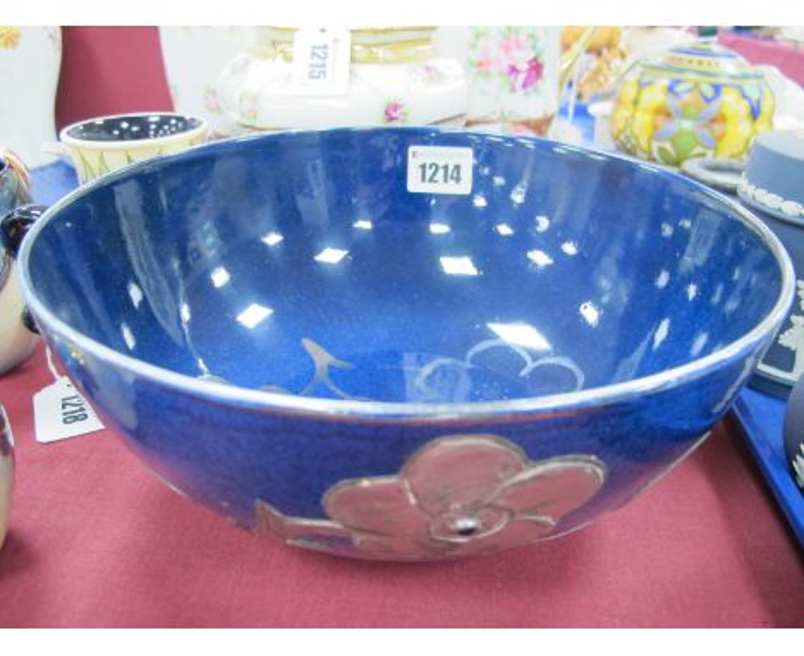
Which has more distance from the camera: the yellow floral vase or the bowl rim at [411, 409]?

The yellow floral vase.

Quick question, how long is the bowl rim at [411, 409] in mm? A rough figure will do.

239 millimeters.

